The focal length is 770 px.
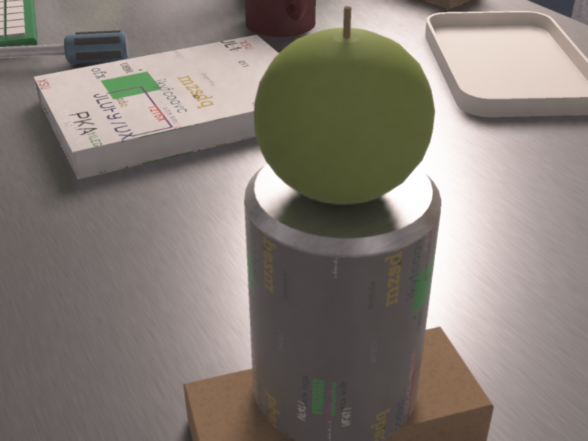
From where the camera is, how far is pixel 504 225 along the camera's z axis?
500mm

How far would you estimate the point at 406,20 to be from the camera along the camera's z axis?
79.4cm

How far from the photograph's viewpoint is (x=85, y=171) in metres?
0.548

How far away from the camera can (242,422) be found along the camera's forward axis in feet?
1.106

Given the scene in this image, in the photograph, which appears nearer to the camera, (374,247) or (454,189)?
(374,247)

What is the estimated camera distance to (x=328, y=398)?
0.303 m

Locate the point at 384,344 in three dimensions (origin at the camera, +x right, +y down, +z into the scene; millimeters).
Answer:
(34, 46, 290)

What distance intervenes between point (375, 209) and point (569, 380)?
179 millimetres

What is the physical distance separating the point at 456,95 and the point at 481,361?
11.78 inches

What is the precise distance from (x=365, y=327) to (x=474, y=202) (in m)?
0.263

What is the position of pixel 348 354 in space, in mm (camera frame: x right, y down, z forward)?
(20, 50, 289)

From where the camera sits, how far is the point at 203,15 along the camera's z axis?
2.651 feet

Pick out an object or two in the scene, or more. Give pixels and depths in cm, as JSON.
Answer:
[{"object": "tray", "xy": [508, 63], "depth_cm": 69.9}, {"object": "can", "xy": [339, 306], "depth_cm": 27.5}, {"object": "screwdriver", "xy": [79, 48], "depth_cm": 68.8}, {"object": "book", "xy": [155, 104], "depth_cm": 59.1}]

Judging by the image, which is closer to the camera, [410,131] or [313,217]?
[410,131]

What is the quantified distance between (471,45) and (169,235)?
38.7cm

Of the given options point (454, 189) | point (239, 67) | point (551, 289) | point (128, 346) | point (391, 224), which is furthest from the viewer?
point (239, 67)

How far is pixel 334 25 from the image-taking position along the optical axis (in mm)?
783

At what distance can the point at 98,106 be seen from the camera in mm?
589
